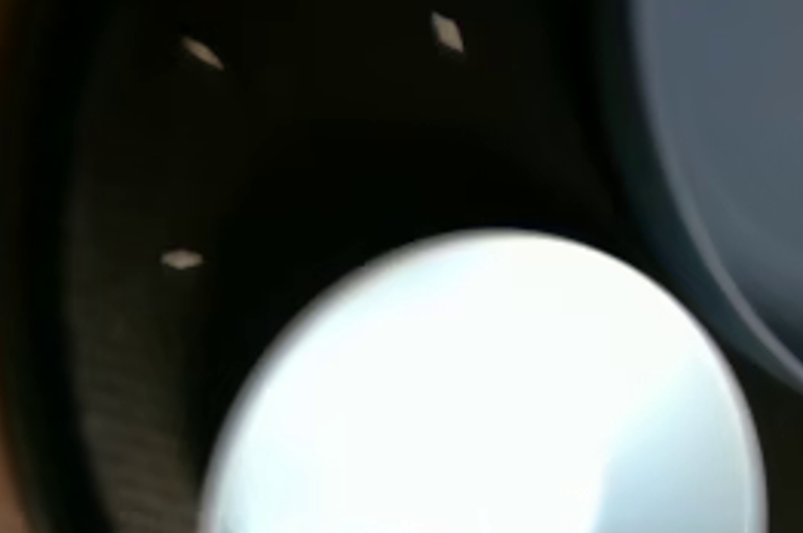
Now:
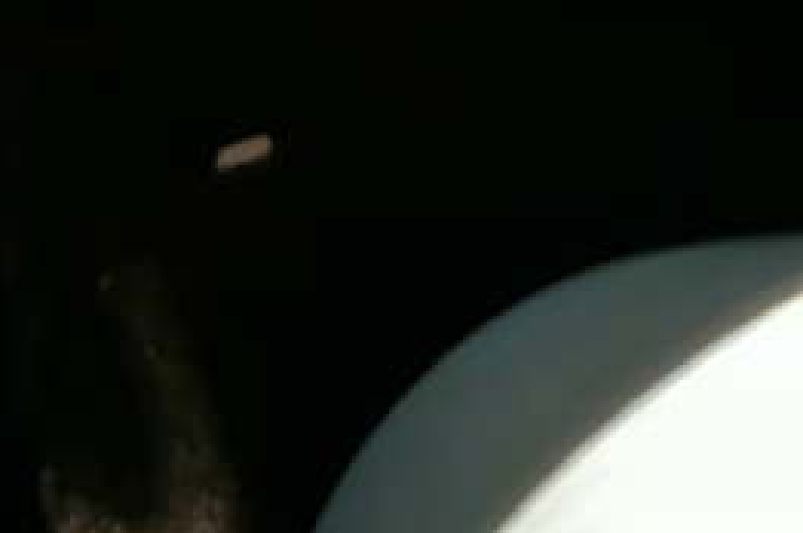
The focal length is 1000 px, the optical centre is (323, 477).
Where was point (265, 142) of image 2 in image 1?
[191, 258]
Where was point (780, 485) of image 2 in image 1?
[491, 429]
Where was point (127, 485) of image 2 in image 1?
[130, 432]
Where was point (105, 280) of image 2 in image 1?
[117, 324]
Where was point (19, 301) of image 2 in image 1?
[76, 334]
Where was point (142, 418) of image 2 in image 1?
[137, 395]
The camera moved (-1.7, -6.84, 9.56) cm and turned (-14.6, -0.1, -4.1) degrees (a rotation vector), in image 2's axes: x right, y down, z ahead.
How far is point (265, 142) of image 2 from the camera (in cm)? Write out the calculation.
Match in image 1: (191, 258)
Lens distortion: small
With the camera's turn undone = (191, 258) rotated by (14.6, 0.1, 4.1) degrees = (207, -41)
Disparity in y = -41 - 142 = -183 px
Pixels from centre = -41 - 477 = -518 px
Depth = (focal length × move down - pixels from centre × move ahead) / disparity = (1000 × (-6.84) - (-518) × 9.56) / (-183) = (-6840 - (-4952.08)) / (-183) = -1887.92 / (-183) = 10.3 cm
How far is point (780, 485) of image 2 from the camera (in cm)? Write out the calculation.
Match in image 1: (491, 429)
Lens distortion: small
With the camera's turn undone = (491, 429) rotated by (14.6, 0.1, 4.1) degrees = (513, 178)
Disparity in y = 178 - 485 = -307 px
Pixels from centre = 178 - 477 = -299 px
Depth = (focal length × move down - pixels from centre × move ahead) / disparity = (1000 × (-6.84) - (-299) × 9.56) / (-307) = (-6840 - (-2858.44)) / (-307) = -3981.56 / (-307) = 13.0 cm
